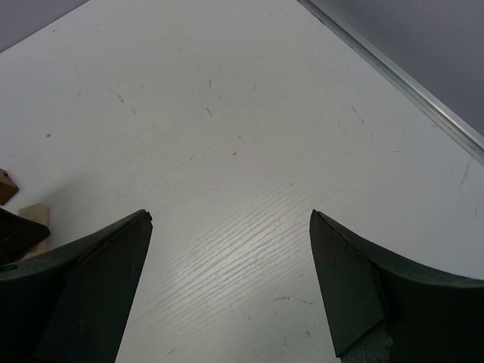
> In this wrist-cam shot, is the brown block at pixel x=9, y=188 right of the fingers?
nope
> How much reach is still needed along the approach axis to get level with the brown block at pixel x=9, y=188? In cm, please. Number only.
14.7
